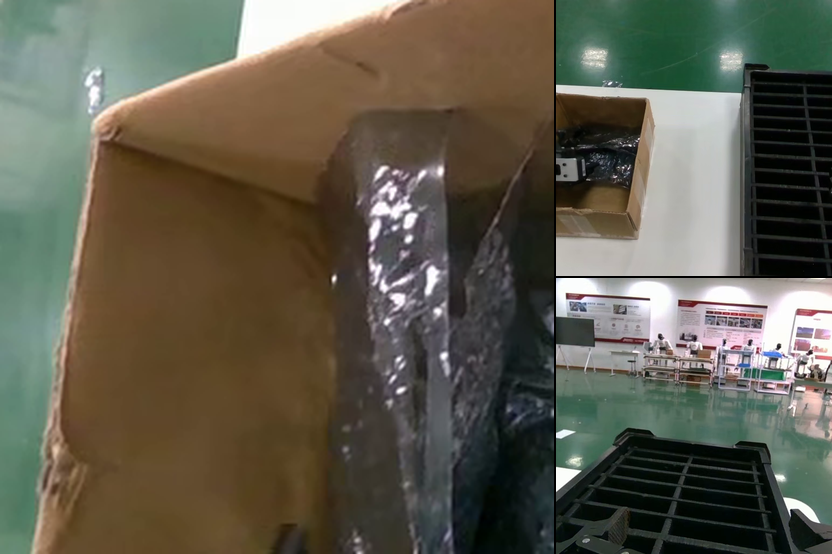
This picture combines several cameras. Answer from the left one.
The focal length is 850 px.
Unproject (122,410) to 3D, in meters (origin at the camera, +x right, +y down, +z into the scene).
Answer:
(-0.048, 0.042, 0.284)

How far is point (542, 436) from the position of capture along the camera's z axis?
0.942ft

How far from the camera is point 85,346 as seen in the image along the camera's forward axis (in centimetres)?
28.0

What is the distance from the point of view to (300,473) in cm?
32.1

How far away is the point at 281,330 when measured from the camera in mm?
323

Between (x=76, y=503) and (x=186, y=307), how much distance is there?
7.1 centimetres

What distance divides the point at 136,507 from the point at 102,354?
0.164 feet

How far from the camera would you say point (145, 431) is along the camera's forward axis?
0.289 metres

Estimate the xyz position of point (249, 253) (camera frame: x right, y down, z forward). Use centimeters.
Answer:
(-0.9, -0.9, 31.9)

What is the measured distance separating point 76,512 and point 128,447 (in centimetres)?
2.4

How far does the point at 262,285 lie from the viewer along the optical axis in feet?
1.053

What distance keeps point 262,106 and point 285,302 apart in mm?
102

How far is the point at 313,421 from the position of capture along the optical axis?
12.85 inches

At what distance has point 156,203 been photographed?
0.299 meters

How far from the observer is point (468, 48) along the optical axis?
0.610 feet

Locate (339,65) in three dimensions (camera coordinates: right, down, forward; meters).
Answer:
(0.016, -0.052, 0.207)
